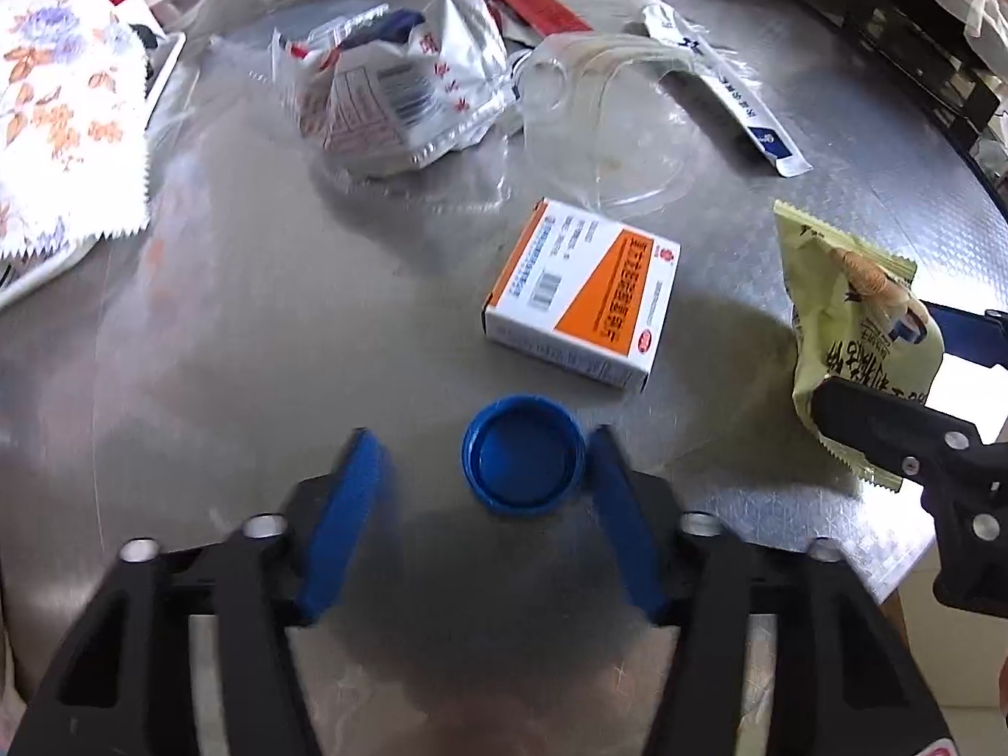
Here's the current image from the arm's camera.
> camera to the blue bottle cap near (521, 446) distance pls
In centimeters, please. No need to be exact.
12 centimeters
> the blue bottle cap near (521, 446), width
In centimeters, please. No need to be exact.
3 centimeters
